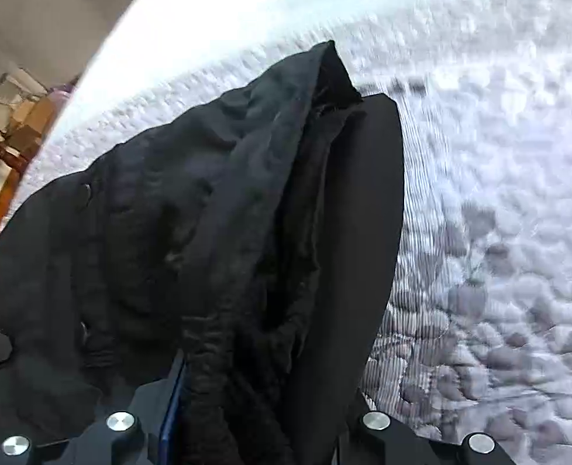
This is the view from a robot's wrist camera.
> i need the depth for the spot at pixel [455, 294]
Tell me briefly.
Estimated at 19.4 centimeters.
> At what distance from the camera does the pants at [248, 225] appear? Tell me briefly.
Somewhere near 10.4 centimeters.
> For this image, determine the depth of the spot at pixel [219, 60]. Tell me briefly.
That's 49.5 centimeters.
> Give me the depth of the spot at pixel [446, 211]. Tell me briefly.
Roughly 22.3 centimeters from the viewpoint.
> what's the real distance the pants at [248, 225] to the spot at pixel [26, 337]
Tell me briefly.
Straight line: 16.7 centimeters.
> What's the 3D distance the spot at pixel [455, 294] to the spot at pixel [69, 21]? Tell me briefly.
Looks like 237.7 centimeters.
> Estimate the depth separation of the spot at pixel [245, 29] relative to the spot at pixel [466, 126]. Tell me briefly.
By about 26.4 centimeters.
> need distance the spot at pixel [466, 126] to the spot at pixel [219, 60]
Tell me briefly.
Roughly 38.5 centimeters.
